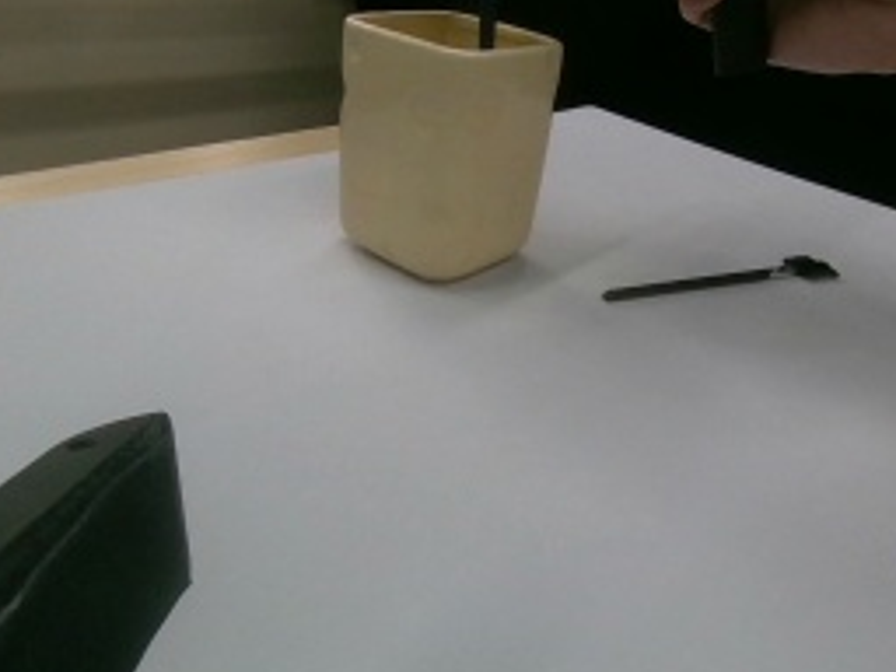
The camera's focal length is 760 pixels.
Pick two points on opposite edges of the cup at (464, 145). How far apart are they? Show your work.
Real size: about 9.7 cm
Opposite edges: (340, 141), (542, 149)
Apparent size = sqrt((542 - 340)^2 + (149 - 141)^2) = 202 px
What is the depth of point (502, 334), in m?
0.343
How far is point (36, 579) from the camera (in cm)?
6.3
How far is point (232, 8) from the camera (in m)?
1.544
